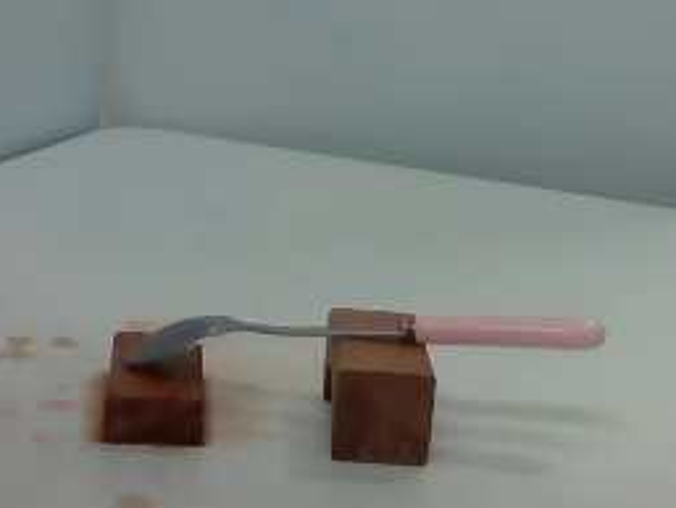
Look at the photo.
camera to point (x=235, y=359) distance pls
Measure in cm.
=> around 56.8 centimeters
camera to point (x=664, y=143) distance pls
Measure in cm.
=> around 88.1 centimeters
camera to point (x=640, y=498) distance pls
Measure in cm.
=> around 48.3 centimeters
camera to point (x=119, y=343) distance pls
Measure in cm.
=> around 52.7 centimeters
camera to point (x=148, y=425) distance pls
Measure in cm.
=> around 48.9 centimeters
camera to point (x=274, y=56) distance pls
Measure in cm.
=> around 92.6 centimeters
